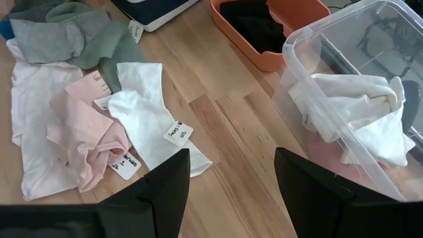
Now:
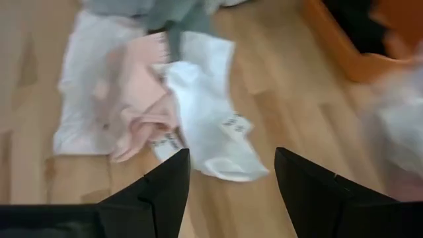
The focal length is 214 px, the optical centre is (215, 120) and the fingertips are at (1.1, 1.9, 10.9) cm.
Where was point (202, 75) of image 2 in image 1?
[141, 98]
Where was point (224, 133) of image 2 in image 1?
[171, 142]
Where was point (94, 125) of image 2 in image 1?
[56, 166]
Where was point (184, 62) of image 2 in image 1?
[122, 91]
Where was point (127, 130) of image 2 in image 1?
[86, 162]
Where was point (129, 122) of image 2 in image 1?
[86, 155]
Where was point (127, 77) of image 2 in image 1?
[74, 117]
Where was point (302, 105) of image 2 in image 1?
[230, 101]
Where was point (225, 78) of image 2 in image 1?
[161, 96]
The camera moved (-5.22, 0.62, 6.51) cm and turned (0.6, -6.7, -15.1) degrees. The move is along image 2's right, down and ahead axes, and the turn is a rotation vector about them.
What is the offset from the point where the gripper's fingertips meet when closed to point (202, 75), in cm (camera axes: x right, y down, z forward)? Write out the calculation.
In image 1: (141, 98)
Lens distortion: small
Without the rotation = (141, 98) rotated by (-0.6, 6.7, 15.1) degrees = (175, 86)
Shift in x = 175 − 202 = -27 px
Pixels from centre = 175 − 215 = -40 px
Depth = (focal length × move right − pixels from centre × move ahead) ÷ shift = (214 × (-5.22) − (-40) × 6.51) ÷ (-27) = (-1117.08 − (-260.4)) ÷ (-27) = -856.68 ÷ (-27) = 31.7 cm
Right of the camera = (x − centre x) × depth ÷ focal length = (202 − 215) × 31.7 ÷ 214 = -1.9 cm
Down from the camera = (y − centre y) × depth ÷ focal length = (75 − 120) × 31.7 ÷ 214 = -6.7 cm
Offset = (right, down, depth) − fingertips = (-1.9, -6.7, 31.7) − (1.1, 1.9, 10.9) = (-3.0, -8.6, 20.8) cm
Is that point where the fingertips would close? no
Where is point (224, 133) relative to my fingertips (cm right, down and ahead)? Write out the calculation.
In image 1: (171, 142)
Lens distortion: small
Without the rotation = (171, 142) rotated by (-0.6, 6.7, 15.1) degrees = (192, 135)
Shift in x = 192 − 224 = -32 px
Pixels from centre = 192 − 215 = -23 px
Depth = (focal length × move right − pixels from centre × move ahead) ÷ shift = (214 × (-5.22) − (-23) × 6.51) ÷ (-32) = (-1117.08 − (-149.73)) ÷ (-32) = -967.35 ÷ (-32) = 30.2 cm
Right of the camera ≈ 1.2 cm
Down from the camera ≈ 2.0 cm
Offset = (right, down, depth) − fingertips = (1.2, 2.0, 30.2) − (1.1, 1.9, 10.9) = (0.1, 0.1, 19.3) cm
Is that point where the fingertips would close? no
